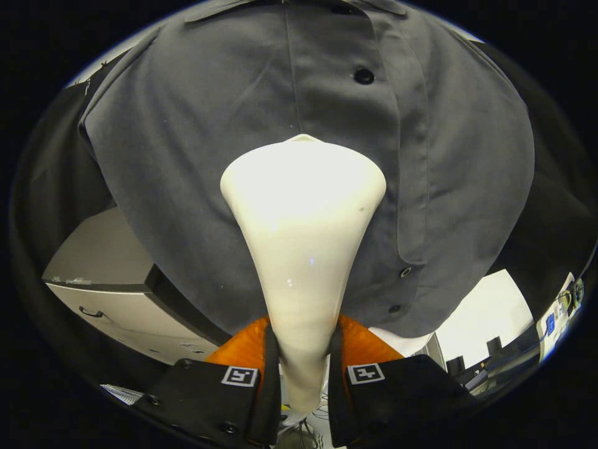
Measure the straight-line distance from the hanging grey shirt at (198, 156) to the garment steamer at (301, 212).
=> 0.103 m
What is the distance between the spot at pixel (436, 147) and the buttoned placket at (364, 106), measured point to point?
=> 0.079 m
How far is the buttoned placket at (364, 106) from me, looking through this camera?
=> 0.115 m
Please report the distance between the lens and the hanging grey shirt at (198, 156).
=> 0.137 m
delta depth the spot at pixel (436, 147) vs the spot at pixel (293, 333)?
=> 0.030 m
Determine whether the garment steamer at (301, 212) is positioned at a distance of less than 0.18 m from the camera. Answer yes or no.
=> yes
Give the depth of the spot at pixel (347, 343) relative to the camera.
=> 0.094 m
